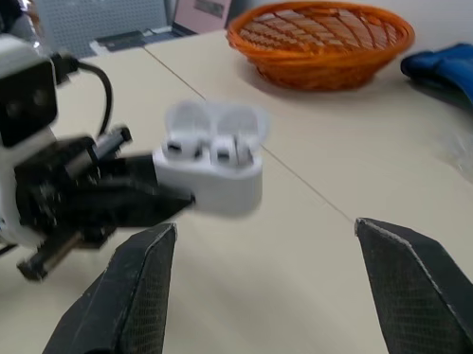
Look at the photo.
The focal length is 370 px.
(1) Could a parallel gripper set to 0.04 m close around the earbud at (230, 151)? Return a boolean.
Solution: true
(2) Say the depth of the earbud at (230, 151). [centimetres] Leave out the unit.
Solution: 16.9
